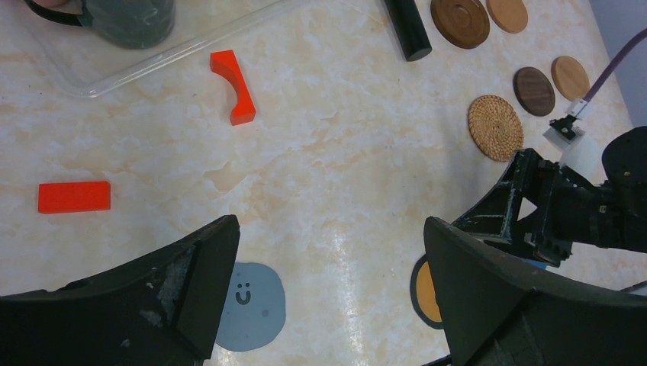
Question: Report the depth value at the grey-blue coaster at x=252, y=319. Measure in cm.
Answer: about 32.5 cm

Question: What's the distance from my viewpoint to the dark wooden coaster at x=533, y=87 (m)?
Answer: about 0.552 m

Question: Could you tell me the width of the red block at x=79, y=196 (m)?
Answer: about 0.026 m

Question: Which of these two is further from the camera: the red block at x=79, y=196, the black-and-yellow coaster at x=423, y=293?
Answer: the black-and-yellow coaster

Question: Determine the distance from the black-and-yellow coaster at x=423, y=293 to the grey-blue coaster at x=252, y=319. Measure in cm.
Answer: about 20.4 cm

